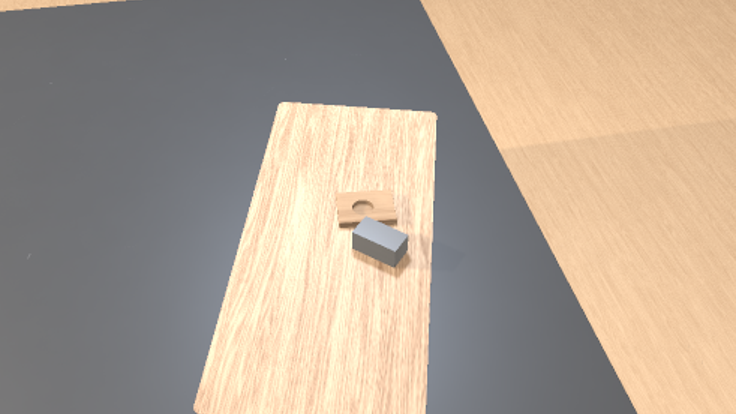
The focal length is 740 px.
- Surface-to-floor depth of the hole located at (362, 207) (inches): 0.3
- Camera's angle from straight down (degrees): 46
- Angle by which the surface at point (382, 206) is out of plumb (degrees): 90
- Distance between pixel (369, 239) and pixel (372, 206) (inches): 3.4
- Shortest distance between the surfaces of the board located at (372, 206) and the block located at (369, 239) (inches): 0.4
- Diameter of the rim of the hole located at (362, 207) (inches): 1.1
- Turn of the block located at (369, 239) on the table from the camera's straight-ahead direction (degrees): 60
